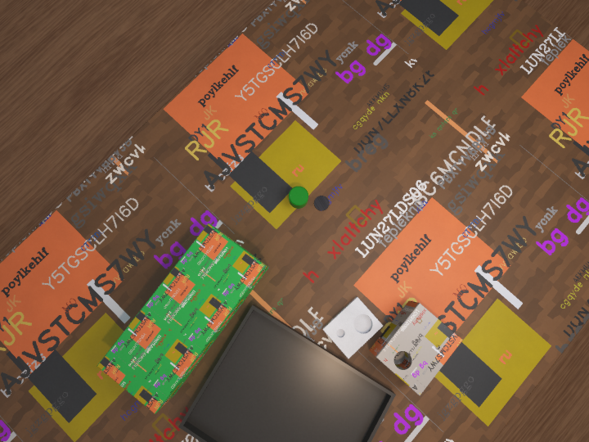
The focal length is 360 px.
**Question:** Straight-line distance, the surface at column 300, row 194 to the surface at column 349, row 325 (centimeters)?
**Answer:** 18 cm

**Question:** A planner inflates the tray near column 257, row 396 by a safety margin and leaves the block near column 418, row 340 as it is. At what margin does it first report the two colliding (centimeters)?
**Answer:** 2 cm

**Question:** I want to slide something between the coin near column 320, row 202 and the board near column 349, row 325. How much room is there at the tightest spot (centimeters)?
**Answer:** 12 cm

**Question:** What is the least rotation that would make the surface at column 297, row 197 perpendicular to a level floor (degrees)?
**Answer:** 90°

